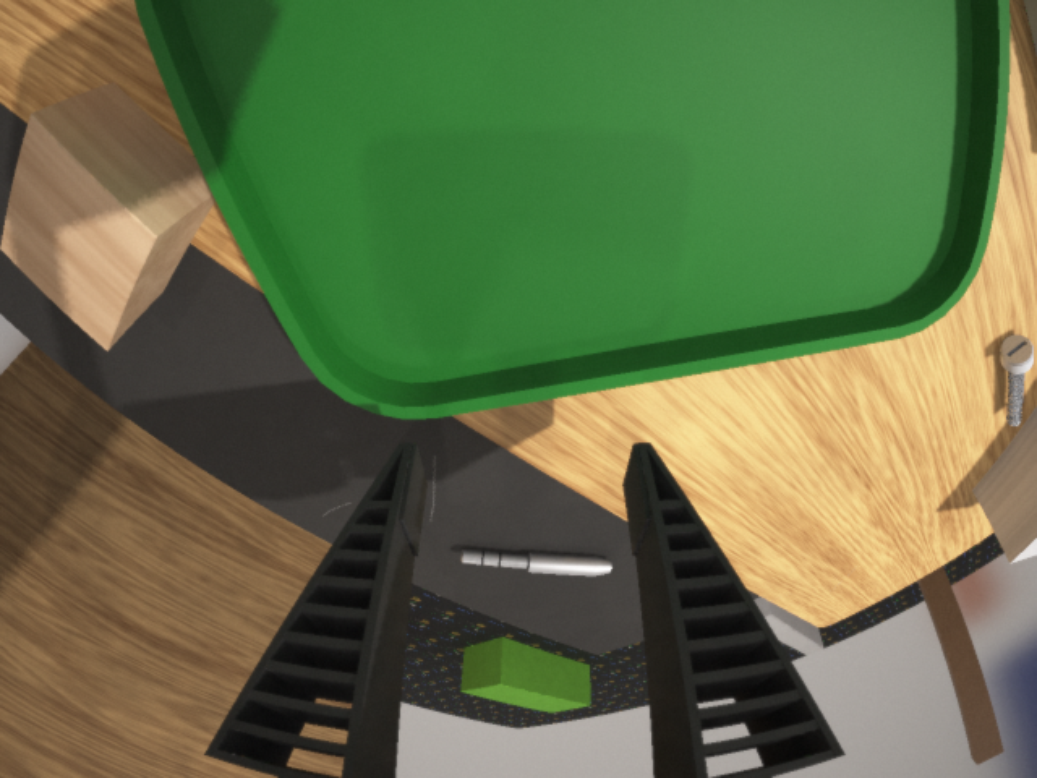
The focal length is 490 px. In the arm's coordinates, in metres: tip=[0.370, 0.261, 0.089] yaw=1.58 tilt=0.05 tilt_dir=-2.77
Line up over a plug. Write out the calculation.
Plug: at (540, 561)
Going straight down, the gripper lands at: (526, 388)
Error right in the image ~ 0.005 m
Error up in the image ~ -0.096 m
Image right, in the arm's axes = (cos(yaw), sin(yaw)) = (cos(1.58), sin(1.58)) = (-0.009, 1.000)
Image up, in the arm's axes = (-sin(yaw), cos(yaw)) = (-1.000, -0.009)
Move = error right * image right + error up * image up = 0.005 * (-0.009, 1.000) + (-0.096) * (-1.000, -0.009) = (0.096, 0.006) m
Goal = tip + move = (0.370, 0.261) + (0.096, 0.006) = (0.466, 0.267) m
Length of the move = sqrt(0.096**2 + 0.006**2) = 0.096 m
Lined up before the move (within 0.02 m)? 0.096 >= 0.02, so no
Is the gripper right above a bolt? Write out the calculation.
Bolt: at (1016, 362)
Going straight down, the gripper lands at: (526, 388)
Error right in the image ~ 0.180 m
Error up in the image ~ 0.024 m
Image right, in the arm's axes = (cos(yaw), sin(yaw)) = (cos(1.58), sin(1.58)) = (-0.009, 1.000)
Image up, in the arm's axes = (-sin(yaw), cos(yaw)) = (-1.000, -0.009)
Move = error right * image right + error up * image up = 0.180 * (-0.009, 1.000) + 0.024 * (-1.000, -0.009) = (-0.026, 0.180) m
Goal = tip + move = (0.370, 0.261) + (-0.026, 0.180) = (0.344, 0.441) m
Length of the move = sqrt((-0.026)**2 + 0.180**2) = 0.182 m
Lined up (within 0.02 m)? 0.182 >= 0.02, so no
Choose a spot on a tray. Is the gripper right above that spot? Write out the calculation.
Tray: at (590, 180)
Going straight down, the gripper lands at: (526, 388)
Error right in the image ~ 0.014 m
Error up in the image ~ 0.063 m
Image right, in the arm's axes = (cos(yaw), sin(yaw)) = (cos(1.58), sin(1.58)) = (-0.009, 1.000)
Image up, in the arm's axes = (-sin(yaw), cos(yaw)) = (-1.000, -0.009)
Move = error right * image right + error up * image up = 0.014 * (-0.009, 1.000) + 0.063 * (-1.000, -0.009) = (-0.063, 0.013) m
Goal = tip + move = (0.370, 0.261) + (-0.063, 0.013) = (0.307, 0.274) m
Length of the move = sqrt((-0.063)**2 + 0.013**2) = 0.064 m
Lined up (within 0.02 m)? 0.064 >= 0.02, so no
